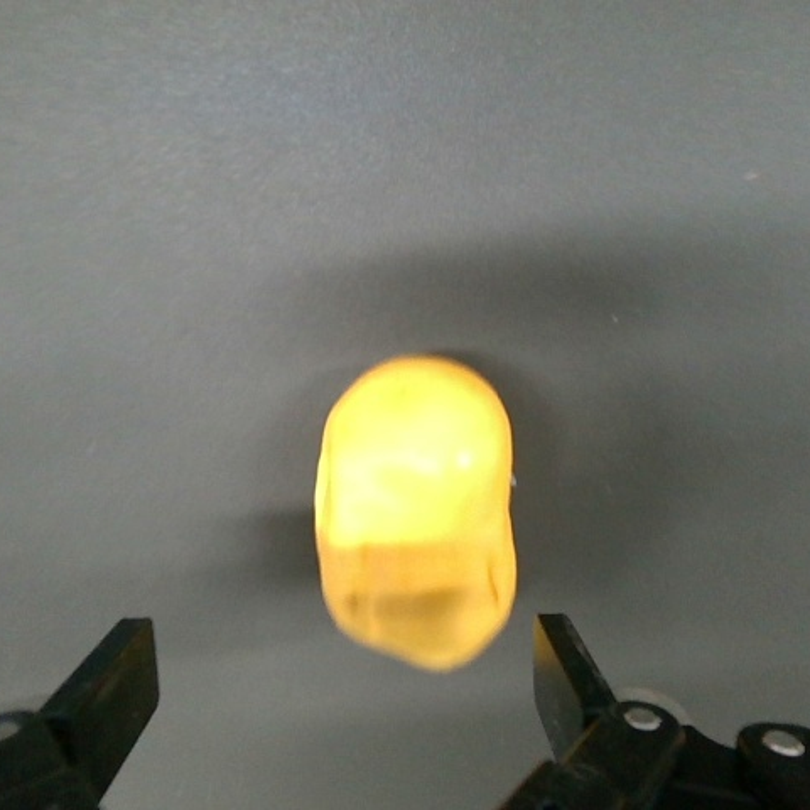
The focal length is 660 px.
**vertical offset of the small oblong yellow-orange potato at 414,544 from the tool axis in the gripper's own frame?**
Up by 27 millimeters

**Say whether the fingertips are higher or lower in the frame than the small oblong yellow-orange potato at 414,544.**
Lower

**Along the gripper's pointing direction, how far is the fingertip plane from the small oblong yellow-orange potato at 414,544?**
Around 8 millimeters

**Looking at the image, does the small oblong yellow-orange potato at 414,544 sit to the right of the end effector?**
Yes

